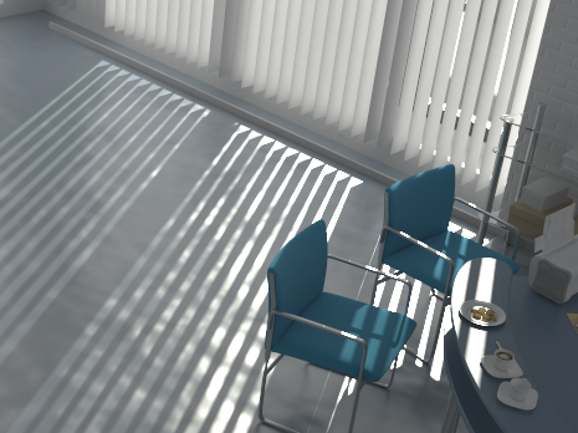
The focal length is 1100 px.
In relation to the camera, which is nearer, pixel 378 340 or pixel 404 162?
pixel 378 340

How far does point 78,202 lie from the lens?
19.4 ft

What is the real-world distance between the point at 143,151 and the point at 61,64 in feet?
4.62

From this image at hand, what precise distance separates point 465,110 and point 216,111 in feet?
5.88

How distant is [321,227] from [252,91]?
2760mm

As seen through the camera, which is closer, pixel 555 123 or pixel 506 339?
pixel 506 339

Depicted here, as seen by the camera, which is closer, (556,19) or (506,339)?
(506,339)

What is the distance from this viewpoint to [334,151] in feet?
22.7

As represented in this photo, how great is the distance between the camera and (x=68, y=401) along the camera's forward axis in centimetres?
443

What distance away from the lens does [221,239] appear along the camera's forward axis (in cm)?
574

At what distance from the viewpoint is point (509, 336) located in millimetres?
3571

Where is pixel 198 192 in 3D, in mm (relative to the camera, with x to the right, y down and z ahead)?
(-503, -134, 6177)

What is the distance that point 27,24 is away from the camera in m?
8.20

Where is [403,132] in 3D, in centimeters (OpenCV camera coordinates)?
(68, -50, 657)

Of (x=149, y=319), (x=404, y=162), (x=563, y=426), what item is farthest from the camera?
(x=404, y=162)

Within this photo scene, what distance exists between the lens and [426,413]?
182 inches

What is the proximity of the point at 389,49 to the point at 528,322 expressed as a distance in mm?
2894

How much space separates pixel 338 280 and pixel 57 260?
1375mm

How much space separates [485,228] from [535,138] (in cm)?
54

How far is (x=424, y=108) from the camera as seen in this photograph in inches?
254

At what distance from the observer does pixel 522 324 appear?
3919mm

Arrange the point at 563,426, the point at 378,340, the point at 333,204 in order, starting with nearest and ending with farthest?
the point at 563,426, the point at 378,340, the point at 333,204

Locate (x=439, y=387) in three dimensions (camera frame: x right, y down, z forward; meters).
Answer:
(0.66, 0.75, 4.81)
